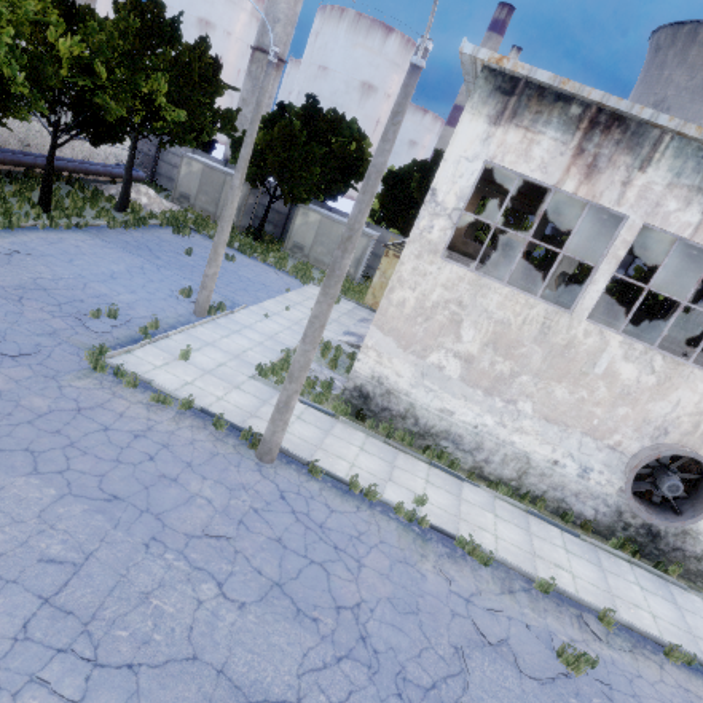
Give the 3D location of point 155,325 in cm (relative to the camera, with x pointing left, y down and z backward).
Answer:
(627, -77, -1595)

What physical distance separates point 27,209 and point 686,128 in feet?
79.0

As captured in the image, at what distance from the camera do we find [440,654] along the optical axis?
8.60m

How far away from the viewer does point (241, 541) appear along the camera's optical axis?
9.16 metres

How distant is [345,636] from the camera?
8.13m

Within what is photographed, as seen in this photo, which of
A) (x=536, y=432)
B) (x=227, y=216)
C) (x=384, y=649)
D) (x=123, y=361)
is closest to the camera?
(x=384, y=649)

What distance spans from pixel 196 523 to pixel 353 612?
3.24 m

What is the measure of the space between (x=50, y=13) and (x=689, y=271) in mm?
32220

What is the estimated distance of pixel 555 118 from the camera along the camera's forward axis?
1288 centimetres

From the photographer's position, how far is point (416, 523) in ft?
39.1

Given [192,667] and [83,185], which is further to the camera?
[83,185]

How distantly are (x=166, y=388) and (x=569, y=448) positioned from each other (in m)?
11.2

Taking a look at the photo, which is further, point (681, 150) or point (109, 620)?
point (681, 150)

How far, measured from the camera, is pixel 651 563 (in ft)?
48.3

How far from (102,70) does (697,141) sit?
1975 cm

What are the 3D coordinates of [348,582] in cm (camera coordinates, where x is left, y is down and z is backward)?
(8, 434, -928)

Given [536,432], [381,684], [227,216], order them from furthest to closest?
[227,216]
[536,432]
[381,684]

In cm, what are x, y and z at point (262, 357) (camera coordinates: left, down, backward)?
(310, 27, -1734)

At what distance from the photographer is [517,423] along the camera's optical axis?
1476cm

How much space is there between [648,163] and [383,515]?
1030 cm

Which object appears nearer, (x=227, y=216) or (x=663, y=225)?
(x=663, y=225)

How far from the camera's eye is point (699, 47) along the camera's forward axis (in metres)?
83.6

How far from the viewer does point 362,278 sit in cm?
3799
